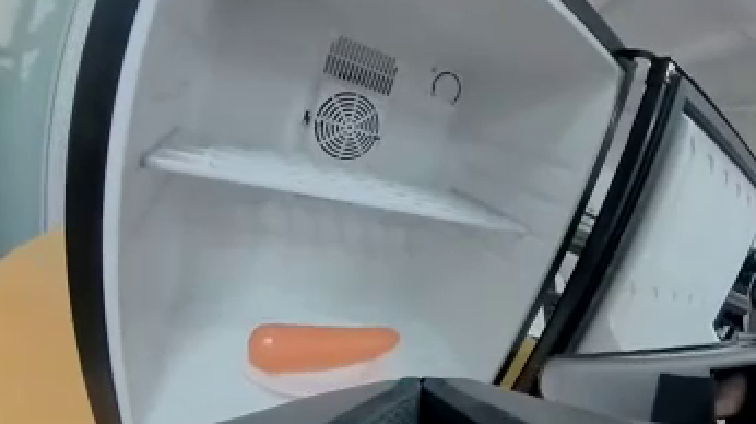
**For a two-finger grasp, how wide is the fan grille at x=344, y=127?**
around 8.0 centimetres

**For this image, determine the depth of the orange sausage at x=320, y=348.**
around 32.0 centimetres

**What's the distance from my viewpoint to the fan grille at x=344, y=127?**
around 38.1 centimetres

